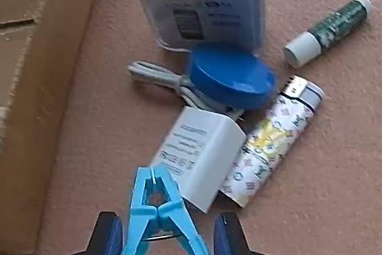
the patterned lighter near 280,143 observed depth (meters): 0.20
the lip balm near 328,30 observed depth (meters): 0.22
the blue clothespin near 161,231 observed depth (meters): 0.12
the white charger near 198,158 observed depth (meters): 0.19
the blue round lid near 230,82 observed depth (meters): 0.20
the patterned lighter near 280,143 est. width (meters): 0.02
